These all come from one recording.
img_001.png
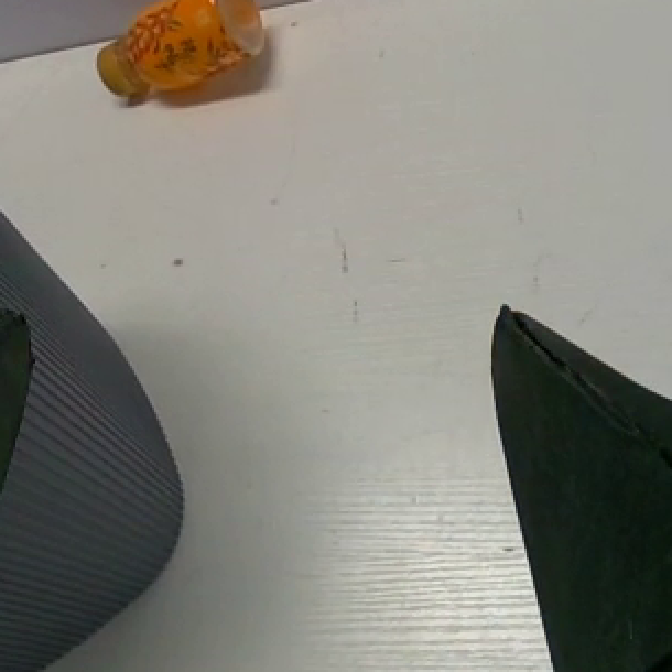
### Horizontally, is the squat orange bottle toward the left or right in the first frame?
Left.

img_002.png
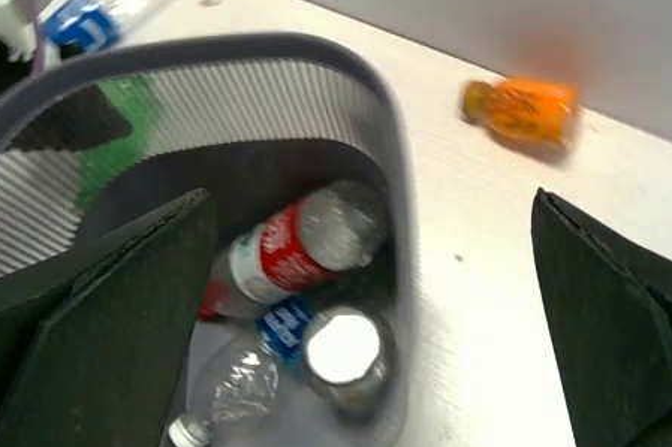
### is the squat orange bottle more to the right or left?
Right.

